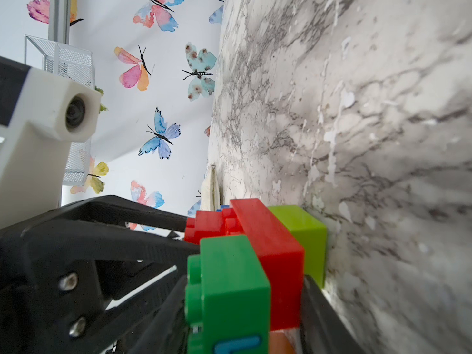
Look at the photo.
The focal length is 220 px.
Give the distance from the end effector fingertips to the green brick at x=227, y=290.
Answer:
4.0 cm
